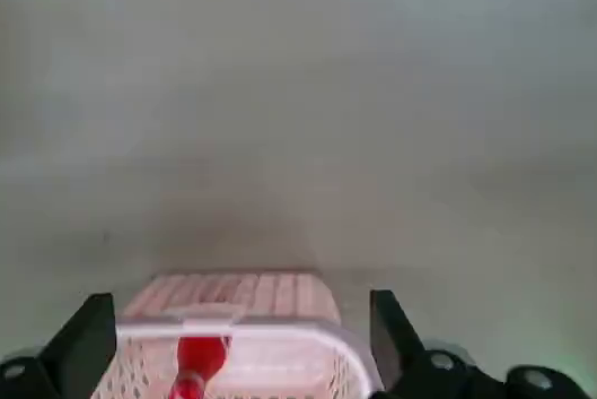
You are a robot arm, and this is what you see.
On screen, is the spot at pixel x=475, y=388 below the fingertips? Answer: Yes.
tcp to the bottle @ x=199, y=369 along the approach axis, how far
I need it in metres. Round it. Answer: 0.24m.
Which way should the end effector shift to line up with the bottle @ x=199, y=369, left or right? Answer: Left.
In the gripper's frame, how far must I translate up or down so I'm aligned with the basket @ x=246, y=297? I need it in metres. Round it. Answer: Down: 0.15m.
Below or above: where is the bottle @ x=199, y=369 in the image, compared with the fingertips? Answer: Below.
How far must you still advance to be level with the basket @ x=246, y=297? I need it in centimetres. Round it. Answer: 29cm.
